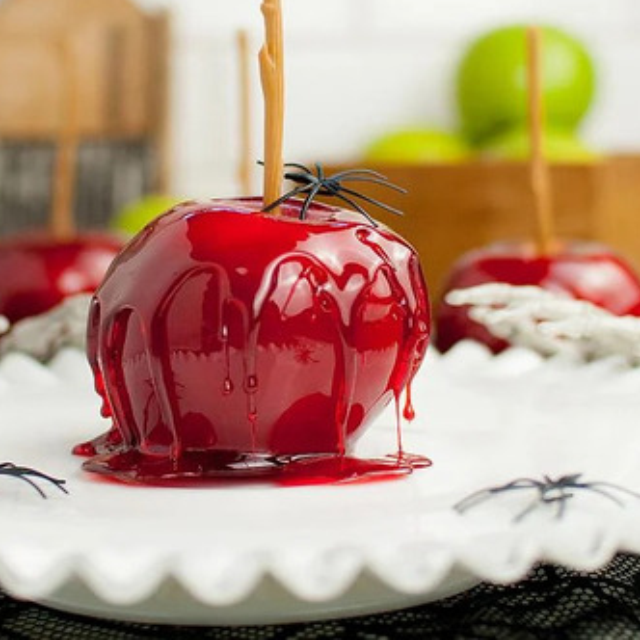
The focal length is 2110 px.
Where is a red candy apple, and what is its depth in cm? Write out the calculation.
Location: (251, 342)
Edges: (101, 392), (421, 288)
Size in pixels = √((421 - 101)² + (392 - 288)²) = 336 px
True size ≈ 8.9 cm
Distance = focal length · true size / size in pixels = 2110 · 8.9 / 336 = 55.9 cm
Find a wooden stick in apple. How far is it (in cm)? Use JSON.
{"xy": [272, 51], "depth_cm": 58.4}
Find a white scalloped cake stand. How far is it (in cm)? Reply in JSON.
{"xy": [243, 529], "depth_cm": 49.0}
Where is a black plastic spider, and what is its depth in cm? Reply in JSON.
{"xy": [552, 492], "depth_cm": 51.1}
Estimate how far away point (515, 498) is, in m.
0.505
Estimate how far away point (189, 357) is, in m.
0.558
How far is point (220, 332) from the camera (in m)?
0.554
